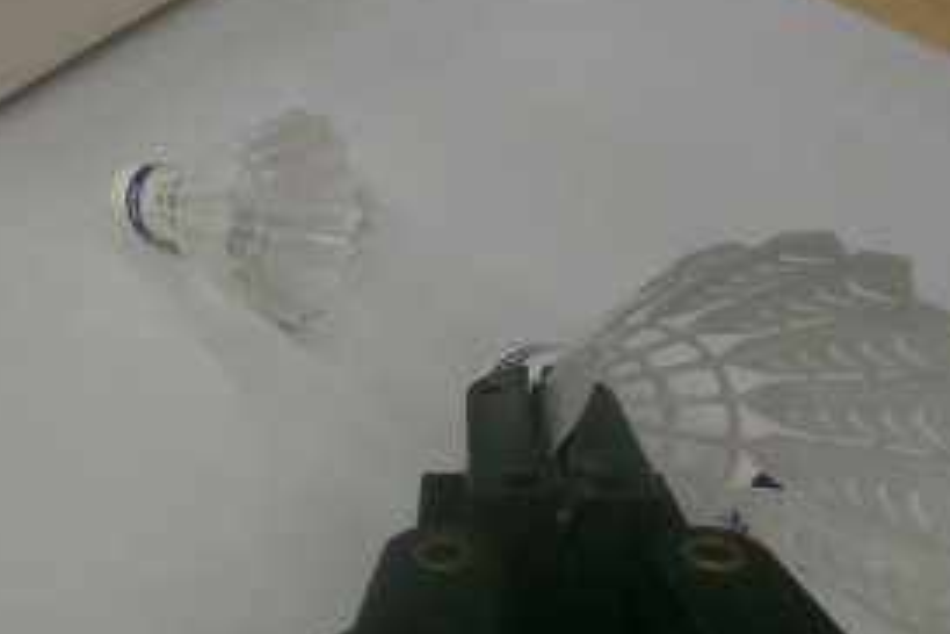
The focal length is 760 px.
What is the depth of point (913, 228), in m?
0.265
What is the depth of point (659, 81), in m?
0.301
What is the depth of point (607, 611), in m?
0.077
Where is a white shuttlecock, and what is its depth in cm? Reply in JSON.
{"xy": [273, 228], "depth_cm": 26.1}
